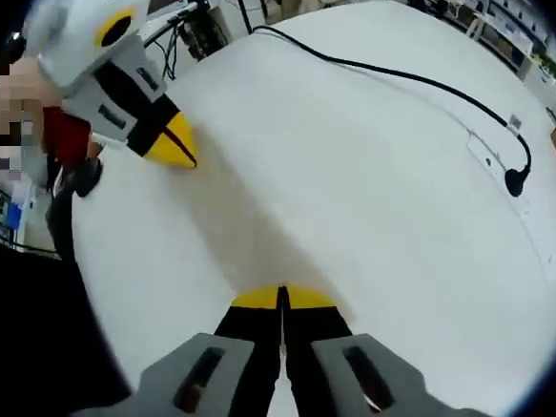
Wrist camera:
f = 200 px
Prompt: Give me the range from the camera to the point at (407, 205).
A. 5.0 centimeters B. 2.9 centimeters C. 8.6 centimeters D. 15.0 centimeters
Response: D. 15.0 centimeters

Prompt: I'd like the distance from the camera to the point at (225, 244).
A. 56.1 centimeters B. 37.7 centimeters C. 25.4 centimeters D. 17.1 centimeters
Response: D. 17.1 centimeters

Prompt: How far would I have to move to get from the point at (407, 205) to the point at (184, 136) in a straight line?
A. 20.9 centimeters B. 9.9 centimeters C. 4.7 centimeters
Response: A. 20.9 centimeters

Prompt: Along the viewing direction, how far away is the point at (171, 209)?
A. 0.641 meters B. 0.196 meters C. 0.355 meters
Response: B. 0.196 meters

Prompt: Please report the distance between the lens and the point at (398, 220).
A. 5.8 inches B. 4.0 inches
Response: A. 5.8 inches

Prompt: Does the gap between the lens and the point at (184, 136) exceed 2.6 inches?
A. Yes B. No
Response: A. Yes

